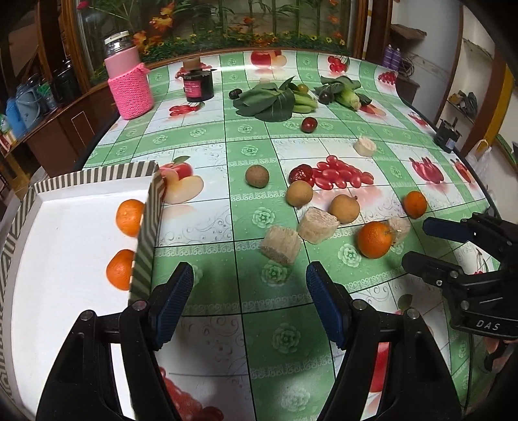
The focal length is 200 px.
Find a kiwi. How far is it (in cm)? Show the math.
Location: (256, 176)
Edge pixels: (245, 176), (269, 176)
Span in pixels = 269 - 245 = 24 px
Physical span ~ 2.3 cm
Distance from the camera = focal length * physical span / span in pixels = 200 * 2.3 / 24 = 19.2 cm
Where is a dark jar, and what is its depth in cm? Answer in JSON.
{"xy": [198, 84], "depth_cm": 30.2}
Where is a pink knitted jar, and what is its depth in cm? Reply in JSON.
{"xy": [129, 84], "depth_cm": 25.6}
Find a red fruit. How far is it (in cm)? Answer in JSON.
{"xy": [309, 124], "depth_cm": 24.6}
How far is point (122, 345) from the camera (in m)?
0.047
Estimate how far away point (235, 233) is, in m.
0.167
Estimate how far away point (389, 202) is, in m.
0.184
